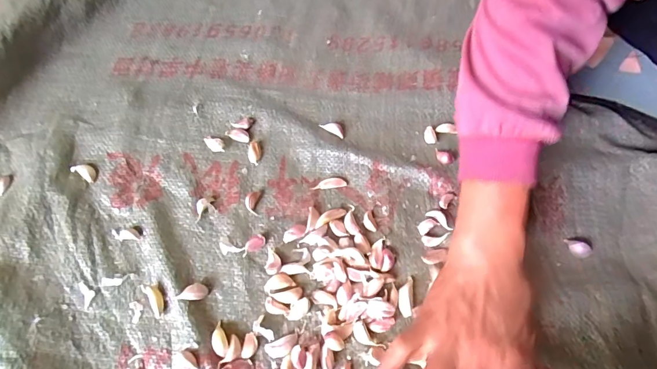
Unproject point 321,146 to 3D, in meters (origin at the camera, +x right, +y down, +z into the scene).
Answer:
(-0.007, -0.040, 0.412)

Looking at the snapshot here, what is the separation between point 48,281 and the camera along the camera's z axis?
13.72 inches

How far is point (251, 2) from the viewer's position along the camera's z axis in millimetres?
510

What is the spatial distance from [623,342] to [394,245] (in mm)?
211

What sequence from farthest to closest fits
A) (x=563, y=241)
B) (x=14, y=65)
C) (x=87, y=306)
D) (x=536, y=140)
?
(x=14, y=65) > (x=563, y=241) > (x=87, y=306) > (x=536, y=140)

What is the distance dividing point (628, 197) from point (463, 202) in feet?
0.65

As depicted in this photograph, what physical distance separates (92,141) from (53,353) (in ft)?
0.67

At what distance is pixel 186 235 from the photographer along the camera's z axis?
372 millimetres

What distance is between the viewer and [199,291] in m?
0.34

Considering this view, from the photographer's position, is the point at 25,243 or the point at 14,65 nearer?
the point at 25,243

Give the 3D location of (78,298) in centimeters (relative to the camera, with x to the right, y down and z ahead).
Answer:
(-21.4, 9.8, 34.3)

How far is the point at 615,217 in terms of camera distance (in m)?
0.39

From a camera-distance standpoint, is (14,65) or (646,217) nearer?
(646,217)

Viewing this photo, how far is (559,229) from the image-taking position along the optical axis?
0.39 metres

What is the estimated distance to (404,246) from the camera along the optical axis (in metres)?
0.37

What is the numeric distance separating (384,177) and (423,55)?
17.1 cm

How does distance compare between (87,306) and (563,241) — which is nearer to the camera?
(87,306)

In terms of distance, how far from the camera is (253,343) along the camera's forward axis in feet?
1.07

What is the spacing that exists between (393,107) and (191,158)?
0.732 feet

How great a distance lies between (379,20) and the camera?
0.50 metres

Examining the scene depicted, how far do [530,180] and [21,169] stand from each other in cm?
46.7

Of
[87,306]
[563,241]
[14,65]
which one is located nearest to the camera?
[87,306]

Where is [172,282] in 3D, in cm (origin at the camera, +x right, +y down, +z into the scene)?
(-13.3, 8.4, 34.3)
